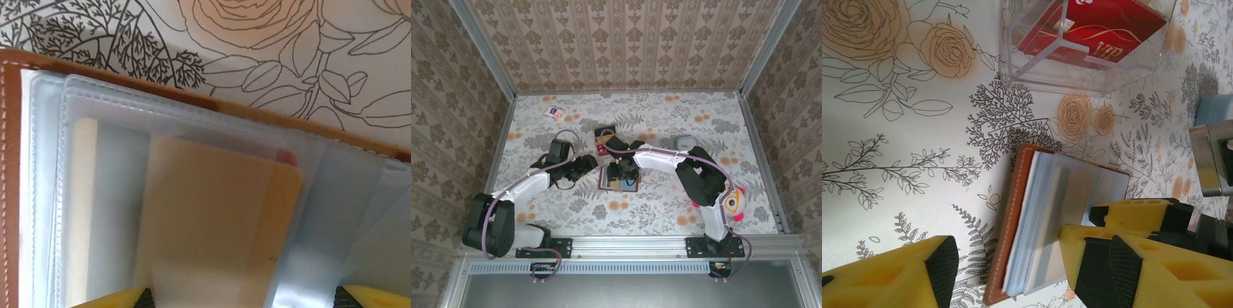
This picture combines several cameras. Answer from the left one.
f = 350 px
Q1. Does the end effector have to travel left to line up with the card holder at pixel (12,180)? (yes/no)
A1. yes

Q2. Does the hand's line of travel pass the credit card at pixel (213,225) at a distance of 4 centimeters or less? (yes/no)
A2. yes

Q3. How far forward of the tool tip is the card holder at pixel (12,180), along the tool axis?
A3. Approx. 0.017 meters.

